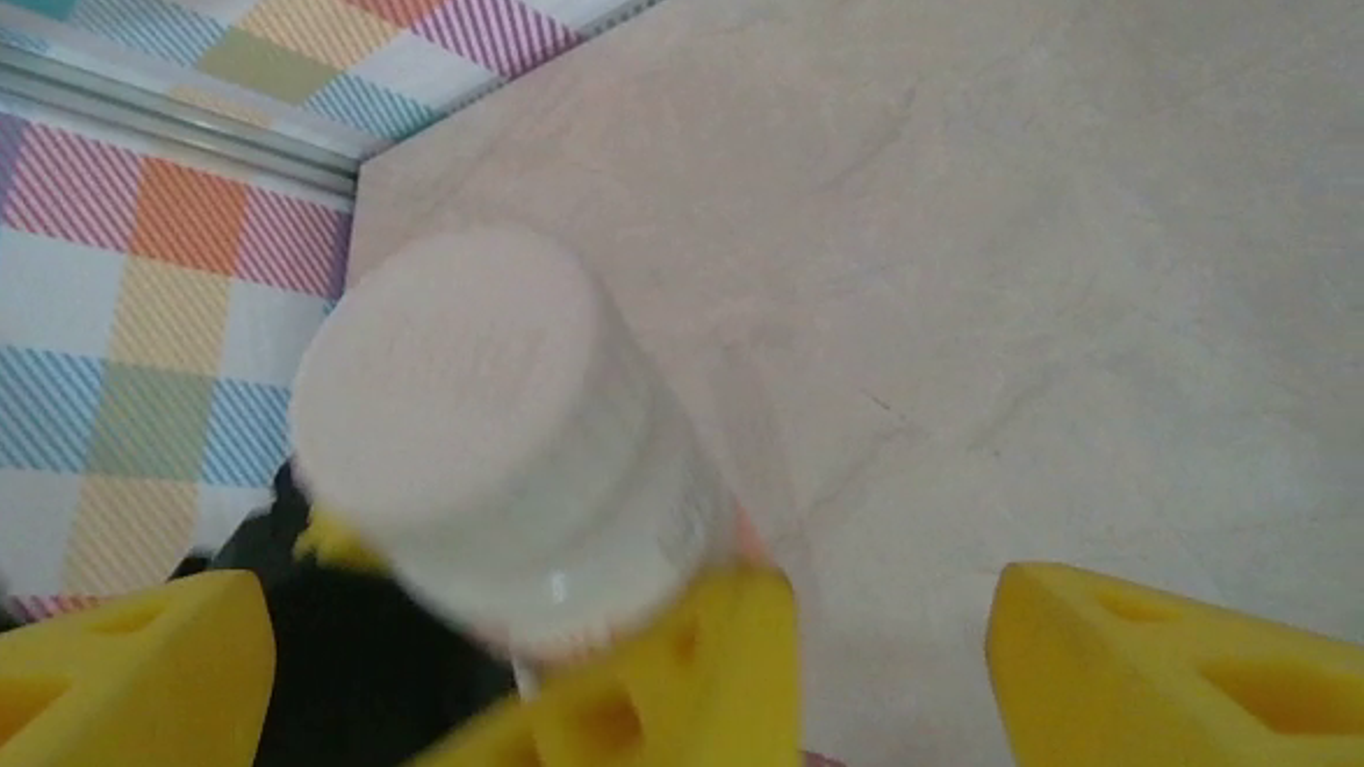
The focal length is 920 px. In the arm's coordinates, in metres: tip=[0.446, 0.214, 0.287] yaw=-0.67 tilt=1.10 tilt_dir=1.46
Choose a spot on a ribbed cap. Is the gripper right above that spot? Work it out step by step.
Ribbed cap: at (486, 403)
Where the gripper would land: (1291, 636)
Error right in the image ≈ -0.008 m
Error up in the image ≈ 0.022 m
Image right, in the arm's axes = (cos(yaw), sin(yaw)) = (cos(-0.67), sin(-0.67)) = (0.784, -0.621)
Image up, in the arm's axes = (-sin(yaw), cos(yaw)) = (0.621, 0.784)
Move = error right × image right + error up × image up = -0.008 × (0.784, -0.621) + 0.022 × (0.621, 0.784) = (0.007, 0.022) m
Target = tip + move = (0.446, 0.214) + (0.007, 0.022) = (0.453, 0.236) m
Distance to move = √(0.007² + 0.022²) = 0.023 m
Lined up (within 0.02 m)? 0.023 ≥ 0.02, so no
